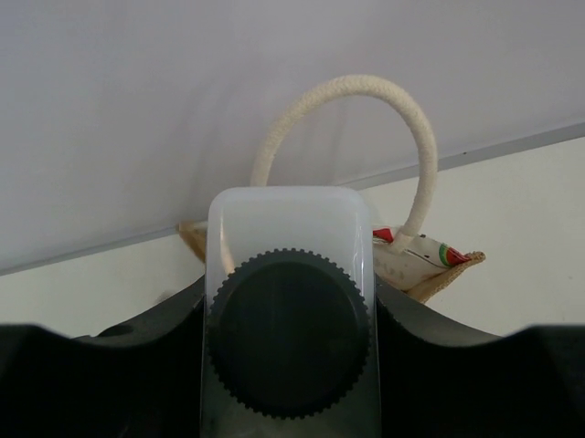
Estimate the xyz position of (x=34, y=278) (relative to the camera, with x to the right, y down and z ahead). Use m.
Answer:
(-0.277, 0.060, 0.374)

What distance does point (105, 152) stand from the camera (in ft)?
0.917

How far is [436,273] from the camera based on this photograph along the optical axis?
0.253 metres

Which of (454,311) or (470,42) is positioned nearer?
(470,42)

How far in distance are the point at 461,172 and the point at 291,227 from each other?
417 millimetres

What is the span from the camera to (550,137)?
48.9cm

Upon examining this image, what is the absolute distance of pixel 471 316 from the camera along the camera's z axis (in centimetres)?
37.3

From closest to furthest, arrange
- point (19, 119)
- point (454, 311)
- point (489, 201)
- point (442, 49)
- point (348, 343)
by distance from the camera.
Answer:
point (348, 343)
point (19, 119)
point (442, 49)
point (454, 311)
point (489, 201)

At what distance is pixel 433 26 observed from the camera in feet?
0.876

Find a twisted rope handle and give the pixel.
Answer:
(352,83)

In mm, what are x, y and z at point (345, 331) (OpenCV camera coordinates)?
(11, 24, 79)

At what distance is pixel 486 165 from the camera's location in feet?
1.506

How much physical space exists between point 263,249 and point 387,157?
0.357 metres

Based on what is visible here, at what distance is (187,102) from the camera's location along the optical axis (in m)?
0.261

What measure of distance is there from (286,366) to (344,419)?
3.0cm

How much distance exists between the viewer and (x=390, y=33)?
10.26 inches

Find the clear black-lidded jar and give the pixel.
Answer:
(288, 347)
